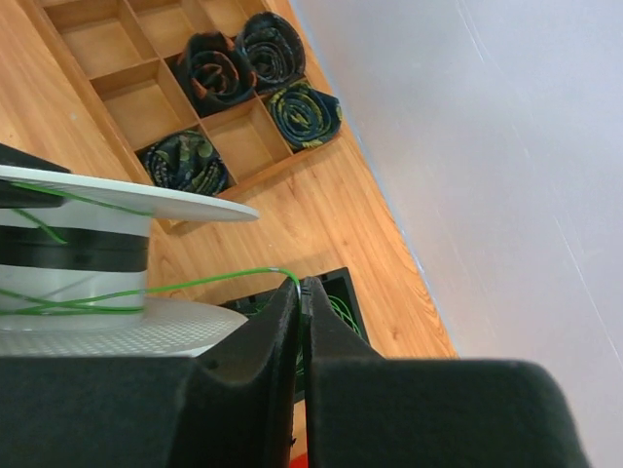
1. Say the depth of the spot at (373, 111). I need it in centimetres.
approx. 59.5 centimetres
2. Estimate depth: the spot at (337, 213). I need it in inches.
approx. 23.6 inches
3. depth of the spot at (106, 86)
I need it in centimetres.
approx. 46.2 centimetres
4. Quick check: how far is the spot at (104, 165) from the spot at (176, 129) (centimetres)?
approx. 9.3 centimetres
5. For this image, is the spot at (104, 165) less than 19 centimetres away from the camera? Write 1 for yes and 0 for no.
0
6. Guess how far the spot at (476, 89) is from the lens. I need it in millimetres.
approx. 456 millimetres
